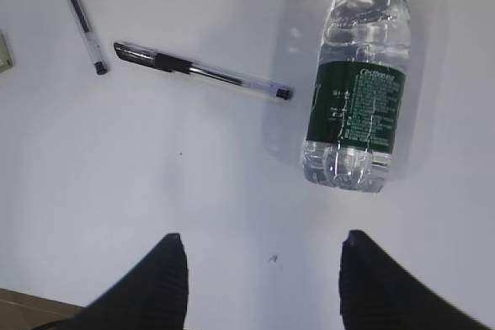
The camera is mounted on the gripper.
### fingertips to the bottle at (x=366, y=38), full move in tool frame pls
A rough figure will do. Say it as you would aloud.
Right: seven centimetres; up: three centimetres; forward: seventeen centimetres

